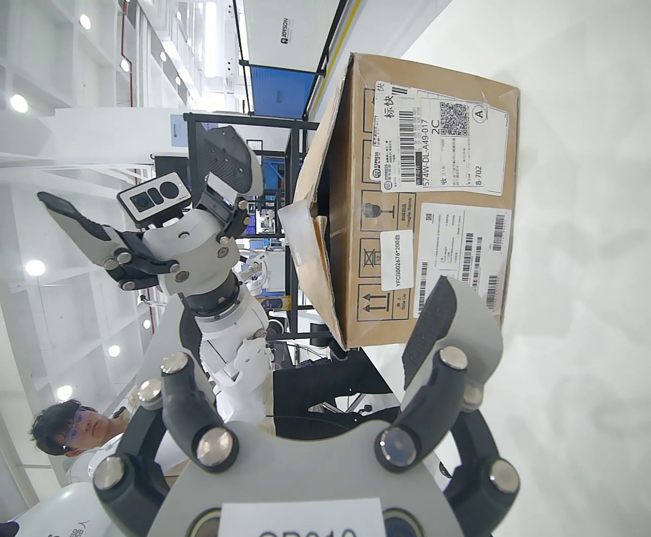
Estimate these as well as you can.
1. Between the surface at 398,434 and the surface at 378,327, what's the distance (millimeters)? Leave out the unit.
163
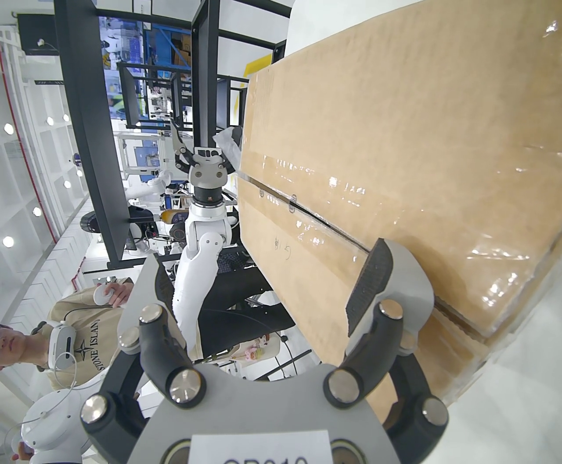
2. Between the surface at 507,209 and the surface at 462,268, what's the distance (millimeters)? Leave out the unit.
26
